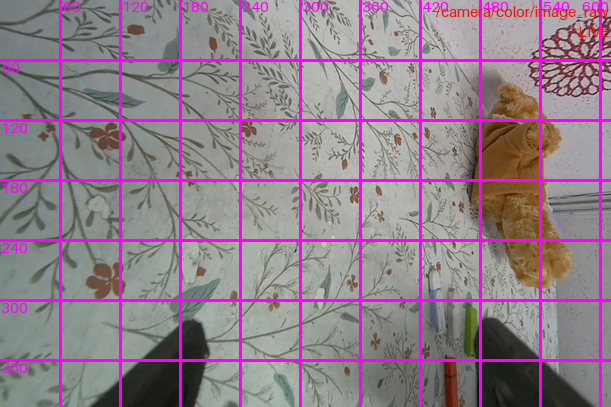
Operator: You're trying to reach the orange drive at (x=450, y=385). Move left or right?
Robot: right
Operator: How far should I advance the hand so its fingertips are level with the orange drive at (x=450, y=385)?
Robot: Roughly 16.4 centimeters ahead of the tips.
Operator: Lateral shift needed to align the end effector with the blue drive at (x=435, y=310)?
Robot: That's 10.7 centimeters right.
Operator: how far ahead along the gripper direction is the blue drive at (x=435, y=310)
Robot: About 20.2 centimeters.
